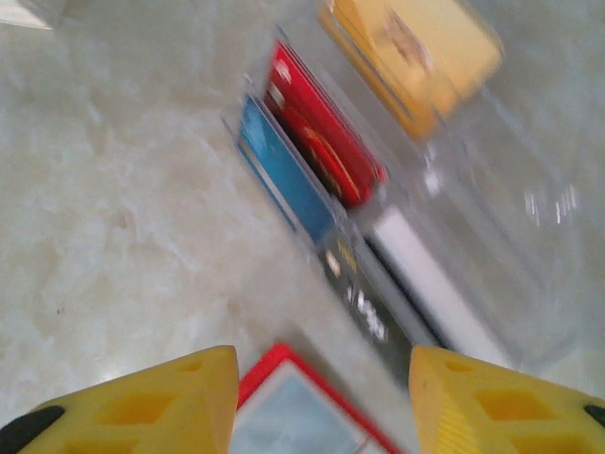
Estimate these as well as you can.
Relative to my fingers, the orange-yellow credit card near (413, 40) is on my right.
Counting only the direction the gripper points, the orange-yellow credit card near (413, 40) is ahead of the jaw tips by 4.6 inches.
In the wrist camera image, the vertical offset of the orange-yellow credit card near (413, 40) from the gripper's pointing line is 2.6 inches up.
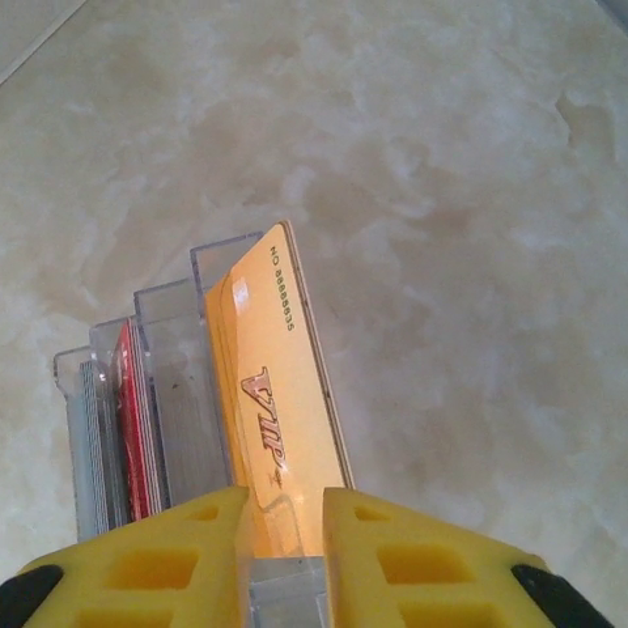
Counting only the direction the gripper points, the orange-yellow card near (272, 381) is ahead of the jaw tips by 2.1 inches.
